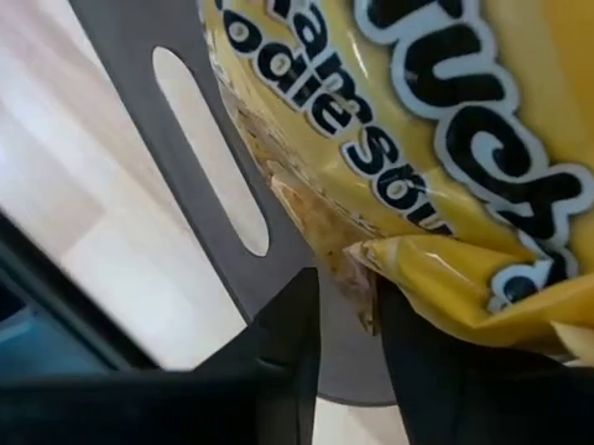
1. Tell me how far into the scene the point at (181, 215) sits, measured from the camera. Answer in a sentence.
The point at (181, 215) sits about 18.2 centimetres away.
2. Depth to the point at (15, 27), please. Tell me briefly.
Somewhere near 16.8 centimetres.
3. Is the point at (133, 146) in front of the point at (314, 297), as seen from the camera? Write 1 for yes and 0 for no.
0
